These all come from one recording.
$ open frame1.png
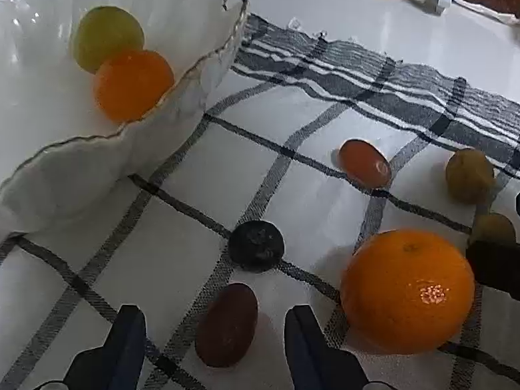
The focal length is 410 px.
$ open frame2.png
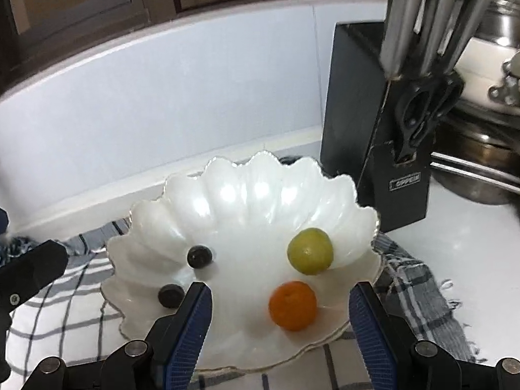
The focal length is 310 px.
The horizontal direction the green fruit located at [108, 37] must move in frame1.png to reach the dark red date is right.
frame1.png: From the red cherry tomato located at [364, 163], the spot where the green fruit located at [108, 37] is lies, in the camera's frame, 13.8 centimeters left, 8.7 centimeters up and 5.0 centimeters forward.
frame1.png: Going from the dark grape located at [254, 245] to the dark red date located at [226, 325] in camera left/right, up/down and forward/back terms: 1.1 centimeters left, 2.6 centimeters down and 2.2 centimeters back.
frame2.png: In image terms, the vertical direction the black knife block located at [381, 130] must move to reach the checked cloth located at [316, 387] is down.
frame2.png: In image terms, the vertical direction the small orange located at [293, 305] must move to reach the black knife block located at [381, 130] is up.
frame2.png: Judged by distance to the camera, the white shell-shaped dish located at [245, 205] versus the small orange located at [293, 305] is farther.
